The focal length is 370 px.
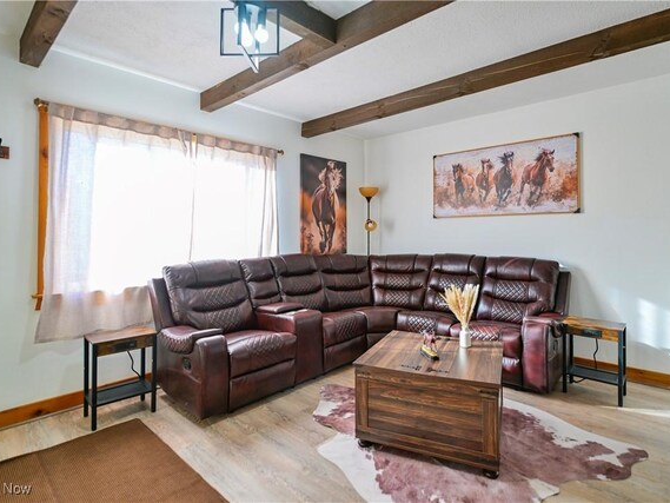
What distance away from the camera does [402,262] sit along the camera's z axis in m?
4.41

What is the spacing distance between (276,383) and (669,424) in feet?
9.04

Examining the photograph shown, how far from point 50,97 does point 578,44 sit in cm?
376

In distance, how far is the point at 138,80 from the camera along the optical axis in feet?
10.3

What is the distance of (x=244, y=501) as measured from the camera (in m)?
1.81

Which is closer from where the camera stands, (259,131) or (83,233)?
(83,233)

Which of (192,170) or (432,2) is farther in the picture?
(192,170)

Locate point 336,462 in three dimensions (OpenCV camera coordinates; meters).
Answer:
(0.01, 1.18, 2.09)

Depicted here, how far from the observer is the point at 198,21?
2396 millimetres

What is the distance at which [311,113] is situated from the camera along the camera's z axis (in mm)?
4206

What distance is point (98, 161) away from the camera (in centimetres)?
292

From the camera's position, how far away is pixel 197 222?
11.5 feet

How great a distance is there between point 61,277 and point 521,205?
165 inches

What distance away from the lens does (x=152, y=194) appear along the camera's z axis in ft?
10.5

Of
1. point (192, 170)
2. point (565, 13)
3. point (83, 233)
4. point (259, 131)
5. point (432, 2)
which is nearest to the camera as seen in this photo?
point (432, 2)

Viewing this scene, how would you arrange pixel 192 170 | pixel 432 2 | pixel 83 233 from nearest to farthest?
pixel 432 2
pixel 83 233
pixel 192 170

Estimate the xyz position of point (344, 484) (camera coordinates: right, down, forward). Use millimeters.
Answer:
(49, 1189, 1907)

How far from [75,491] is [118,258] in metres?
1.65

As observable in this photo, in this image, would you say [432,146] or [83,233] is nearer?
[83,233]

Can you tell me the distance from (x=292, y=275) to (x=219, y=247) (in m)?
0.79

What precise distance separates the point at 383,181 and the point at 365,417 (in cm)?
356

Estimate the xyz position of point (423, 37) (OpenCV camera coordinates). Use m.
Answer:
(0.61, -1.47, 2.56)

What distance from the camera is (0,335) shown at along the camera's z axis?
2.54 metres
